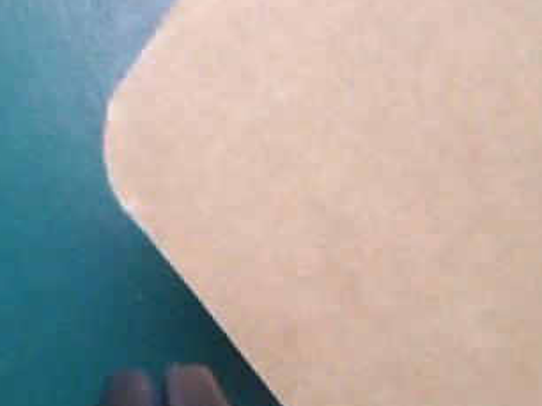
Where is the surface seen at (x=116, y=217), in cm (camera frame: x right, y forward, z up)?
(-4.2, 23.7, -0.4)

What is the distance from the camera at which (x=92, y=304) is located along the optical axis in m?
0.236

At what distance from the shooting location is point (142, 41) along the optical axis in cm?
23.9

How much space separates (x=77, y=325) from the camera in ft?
0.772

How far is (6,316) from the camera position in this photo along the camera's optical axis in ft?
0.769

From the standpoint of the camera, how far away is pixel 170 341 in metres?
0.237

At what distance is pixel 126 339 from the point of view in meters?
0.236

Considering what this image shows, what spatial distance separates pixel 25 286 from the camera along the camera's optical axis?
9.25 inches

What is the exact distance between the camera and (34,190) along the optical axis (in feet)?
0.774

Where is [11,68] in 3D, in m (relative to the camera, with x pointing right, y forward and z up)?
(-0.072, 0.237, 0.038)

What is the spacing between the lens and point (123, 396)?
0.105 metres
